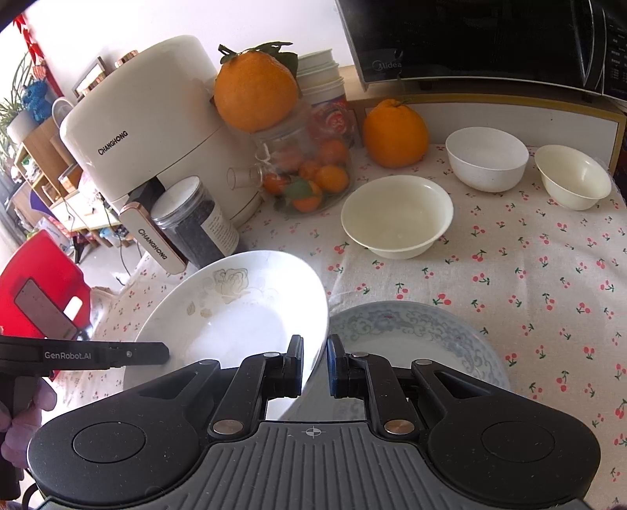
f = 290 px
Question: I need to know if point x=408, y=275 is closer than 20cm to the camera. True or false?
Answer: false

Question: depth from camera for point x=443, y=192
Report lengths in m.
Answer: 0.276

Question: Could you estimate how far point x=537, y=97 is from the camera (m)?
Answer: 0.290

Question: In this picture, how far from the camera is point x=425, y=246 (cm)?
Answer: 25.0

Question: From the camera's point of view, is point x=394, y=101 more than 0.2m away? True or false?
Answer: true

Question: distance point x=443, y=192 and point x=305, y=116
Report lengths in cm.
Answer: 18.1

